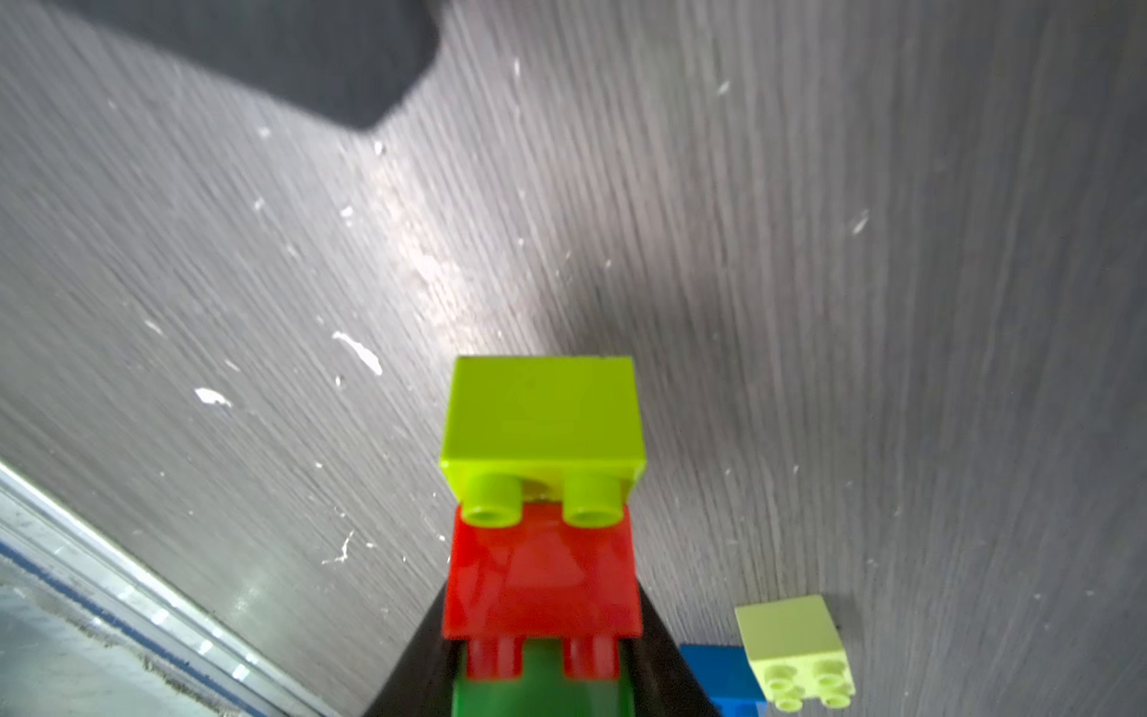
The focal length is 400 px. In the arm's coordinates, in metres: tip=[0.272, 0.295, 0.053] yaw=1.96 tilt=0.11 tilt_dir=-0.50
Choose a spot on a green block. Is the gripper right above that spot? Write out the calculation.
Green block: pixel (531, 695)
Going straight down, the gripper lands at: (566, 460)
Gap right in the image ≈ -0.001 m
Gap up in the image ≈ 0.012 m, ignoring height (the point only appears below the landing spot because of the viewpoint)
Image right, in the arm's axes = (cos(yaw), sin(yaw)) = (cos(1.96), sin(1.96)) = (-0.379, 0.925)
Image up, in the arm's axes = (-sin(yaw), cos(yaw)) = (-0.925, -0.379)
Move = gap right × image right + gap up × image up = -0.001 × (-0.379, 0.925) + 0.012 × (-0.925, -0.379) = (-0.011, -0.005) m
Goal = tip + move = (0.272, 0.295) + (-0.011, -0.005) = (0.261, 0.290) m
Length of the move = √((-0.011)² + (-0.005)²) = 0.012 m
Lined up (within 0.02 m)? 0.012 < 0.02, so yes
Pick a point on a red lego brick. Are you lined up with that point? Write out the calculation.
Red lego brick: pixel (543, 578)
Going straight down, the gripper lands at: (566, 460)
Gap right in the image ≈ 0.000 m
Gap up in the image ≈ 0.028 m, ignoring height (the point only appears below the landing spot because of the viewpoint)
Image right, in the arm's axes = (cos(yaw), sin(yaw)) = (cos(1.96), sin(1.96)) = (-0.379, 0.925)
Image up, in the arm's axes = (-sin(yaw), cos(yaw)) = (-0.925, -0.379)
Move = gap right × image right + gap up × image up = 0.000 × (-0.379, 0.925) + 0.028 × (-0.925, -0.379) = (-0.026, -0.011) m
Goal = tip + move = (0.272, 0.295) + (-0.026, -0.011) = (0.246, 0.284) m
Length of the move = √((-0.026)² + (-0.011)²) = 0.028 m
Lined up (within 0.02 m)? 0.028 ≥ 0.02, so no
